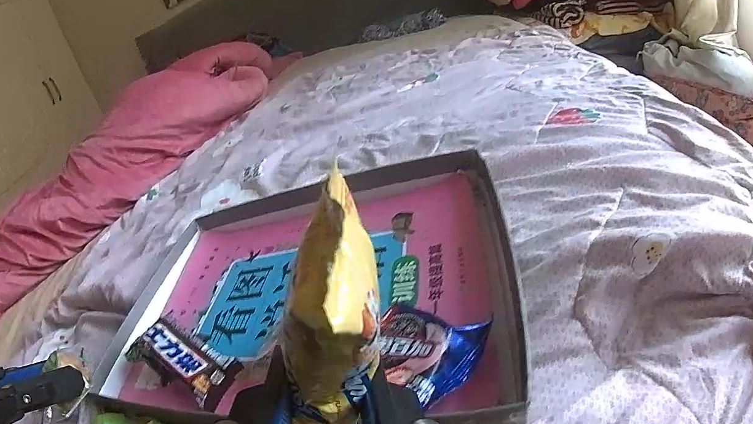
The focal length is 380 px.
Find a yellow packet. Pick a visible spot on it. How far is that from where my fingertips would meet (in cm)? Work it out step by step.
Where the fingertips would meet: at (330, 362), depth ≈ 12.9 cm
Yellow packet: at (330, 329), depth ≈ 7.1 cm
Ahead = object depth - fingertip depth = 7.1 - 12.9 = -5.8 cm
Right of the fingertips ≈ -0.1 cm
Down from the fingertips ≈ -2.3 cm
Distance = sqrt(ahead^2 + right^2 + down^2) = sqrt((-5.8)^2 + (-0.1)^2 + (-2.3)^2) = 6.2 cm
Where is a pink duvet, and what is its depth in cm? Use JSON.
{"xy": [173, 110], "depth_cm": 77.2}
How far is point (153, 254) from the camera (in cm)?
39.8
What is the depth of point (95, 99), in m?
2.413
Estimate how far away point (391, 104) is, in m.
0.598
